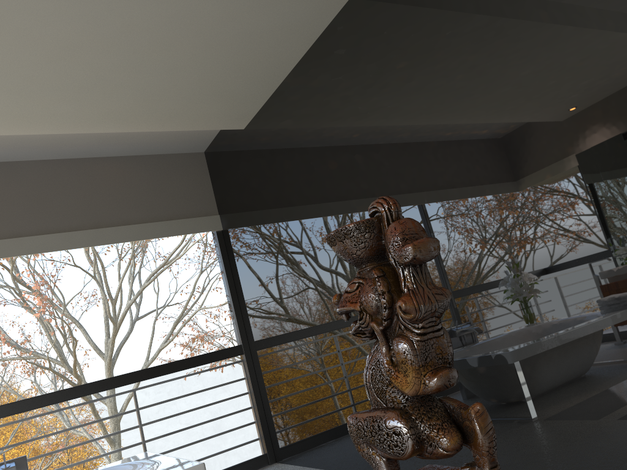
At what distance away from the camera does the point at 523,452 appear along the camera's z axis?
98.1 inches

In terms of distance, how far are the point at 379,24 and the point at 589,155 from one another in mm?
1424

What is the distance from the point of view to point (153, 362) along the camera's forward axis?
6.29 metres

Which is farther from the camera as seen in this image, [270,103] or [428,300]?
[270,103]

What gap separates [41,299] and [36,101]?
426 inches

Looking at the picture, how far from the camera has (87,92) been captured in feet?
11.2

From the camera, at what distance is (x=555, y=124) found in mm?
2164

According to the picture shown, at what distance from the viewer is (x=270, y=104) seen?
162 inches

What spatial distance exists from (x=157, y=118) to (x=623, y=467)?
347 cm

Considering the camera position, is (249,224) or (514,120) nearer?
(514,120)

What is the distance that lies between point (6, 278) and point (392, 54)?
5146 millimetres

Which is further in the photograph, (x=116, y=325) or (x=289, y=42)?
(x=116, y=325)

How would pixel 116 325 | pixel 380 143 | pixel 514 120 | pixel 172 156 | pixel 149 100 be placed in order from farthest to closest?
pixel 116 325 > pixel 172 156 > pixel 149 100 > pixel 380 143 > pixel 514 120

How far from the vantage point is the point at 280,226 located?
13.9 feet

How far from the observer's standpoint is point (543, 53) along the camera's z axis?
2171 millimetres

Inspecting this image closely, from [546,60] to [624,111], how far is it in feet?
1.28

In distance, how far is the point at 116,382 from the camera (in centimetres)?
442

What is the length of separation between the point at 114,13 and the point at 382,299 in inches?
108

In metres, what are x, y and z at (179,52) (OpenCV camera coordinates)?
(-0.80, -1.06, 3.25)

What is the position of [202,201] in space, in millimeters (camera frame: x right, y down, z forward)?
(-1065, -269, 5234)

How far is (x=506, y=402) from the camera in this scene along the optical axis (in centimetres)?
254

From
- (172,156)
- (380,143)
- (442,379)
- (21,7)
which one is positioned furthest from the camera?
(172,156)

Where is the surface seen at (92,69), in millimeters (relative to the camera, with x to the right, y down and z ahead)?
(-1295, -940, 3185)
